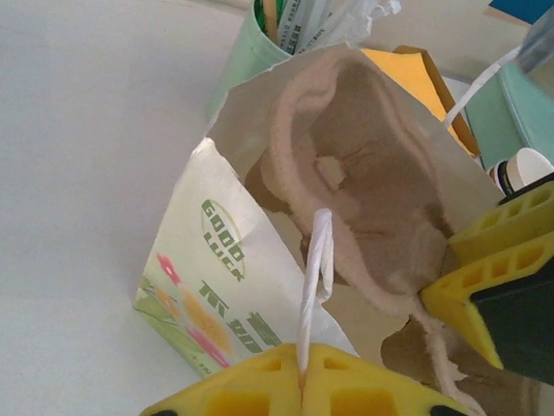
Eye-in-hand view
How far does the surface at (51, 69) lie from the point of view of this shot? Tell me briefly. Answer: Around 17.3 in.
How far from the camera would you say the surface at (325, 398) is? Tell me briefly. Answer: 2.6 in.
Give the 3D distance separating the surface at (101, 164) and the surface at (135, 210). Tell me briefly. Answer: 2.3 in
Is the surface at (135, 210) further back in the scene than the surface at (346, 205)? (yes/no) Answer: yes
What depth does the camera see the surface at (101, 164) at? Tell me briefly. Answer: The depth is 16.3 in.
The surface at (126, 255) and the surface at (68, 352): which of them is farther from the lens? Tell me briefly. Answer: The surface at (126, 255), by depth.
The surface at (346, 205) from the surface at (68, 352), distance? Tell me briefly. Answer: ~10.4 in
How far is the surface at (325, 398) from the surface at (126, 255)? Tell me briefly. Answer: Estimated: 13.7 in.
